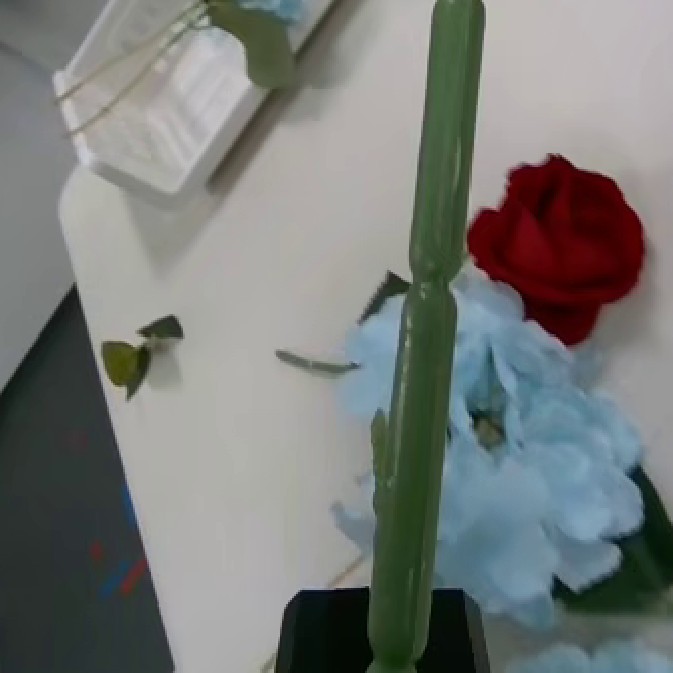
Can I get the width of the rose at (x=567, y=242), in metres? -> 0.080 m
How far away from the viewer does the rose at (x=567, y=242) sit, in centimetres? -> 39.5 cm
